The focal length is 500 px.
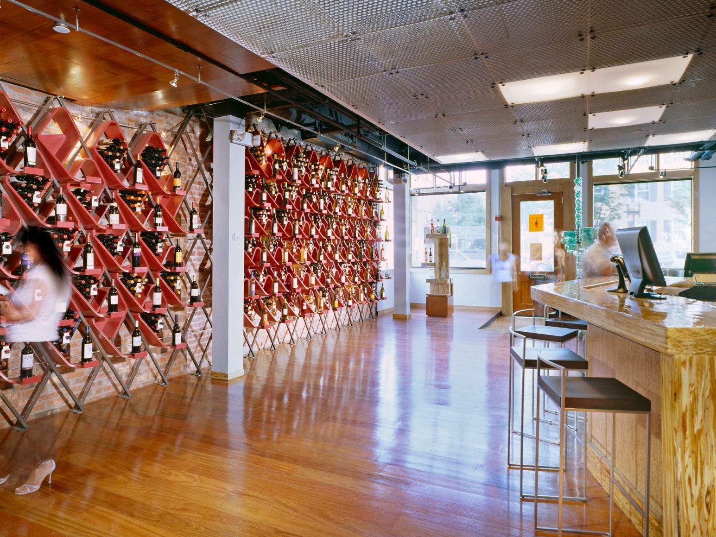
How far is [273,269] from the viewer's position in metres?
6.75

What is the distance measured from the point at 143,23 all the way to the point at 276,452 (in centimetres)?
289

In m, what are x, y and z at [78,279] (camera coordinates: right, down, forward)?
(-2.37, 0.09, 4.09)

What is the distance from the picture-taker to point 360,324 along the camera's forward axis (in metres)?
9.20

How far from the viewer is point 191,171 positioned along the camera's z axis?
5400 mm

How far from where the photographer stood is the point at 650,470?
239cm

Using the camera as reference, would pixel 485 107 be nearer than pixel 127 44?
No

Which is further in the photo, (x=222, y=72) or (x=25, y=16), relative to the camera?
(x=222, y=72)

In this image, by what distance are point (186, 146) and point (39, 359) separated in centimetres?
261

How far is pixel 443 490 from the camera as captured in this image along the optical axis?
9.22ft

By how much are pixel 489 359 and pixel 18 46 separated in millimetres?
5524

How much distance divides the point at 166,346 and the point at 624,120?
5.61 m

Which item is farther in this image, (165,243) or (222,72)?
(165,243)

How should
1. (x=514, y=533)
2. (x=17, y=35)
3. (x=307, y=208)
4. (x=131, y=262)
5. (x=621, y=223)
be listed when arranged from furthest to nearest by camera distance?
1. (x=621, y=223)
2. (x=307, y=208)
3. (x=131, y=262)
4. (x=17, y=35)
5. (x=514, y=533)

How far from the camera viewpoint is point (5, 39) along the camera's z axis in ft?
9.68

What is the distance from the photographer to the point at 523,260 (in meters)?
10.5

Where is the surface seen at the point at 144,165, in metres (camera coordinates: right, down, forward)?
(-2.04, -0.98, 4.63)

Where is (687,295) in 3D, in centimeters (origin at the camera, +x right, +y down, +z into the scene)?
(329, 27, 511)

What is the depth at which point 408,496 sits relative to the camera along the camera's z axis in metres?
2.74

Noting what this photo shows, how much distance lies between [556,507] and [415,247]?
30.3 ft

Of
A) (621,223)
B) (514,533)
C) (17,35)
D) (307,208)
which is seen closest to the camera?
(514,533)

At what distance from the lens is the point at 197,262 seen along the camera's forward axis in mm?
5506

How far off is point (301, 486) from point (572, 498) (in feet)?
4.88
